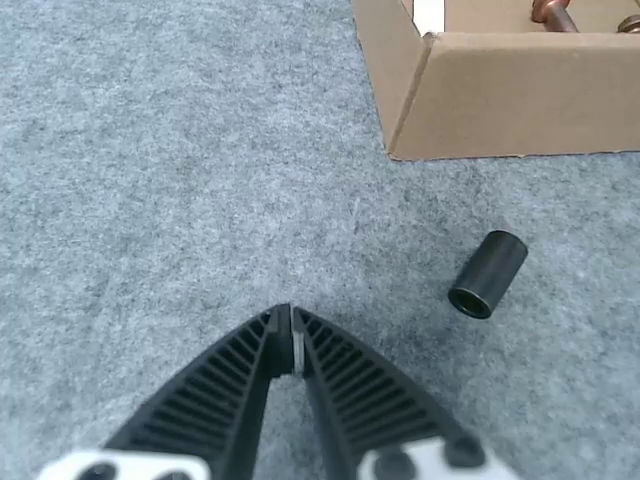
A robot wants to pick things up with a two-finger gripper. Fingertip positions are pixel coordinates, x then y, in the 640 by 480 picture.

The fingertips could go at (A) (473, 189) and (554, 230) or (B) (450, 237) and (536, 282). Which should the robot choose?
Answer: B

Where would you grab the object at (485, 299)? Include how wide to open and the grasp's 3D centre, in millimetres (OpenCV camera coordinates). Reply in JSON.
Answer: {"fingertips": [[442, 247], [526, 306]], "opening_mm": 41, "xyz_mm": [69, 15, 189]}

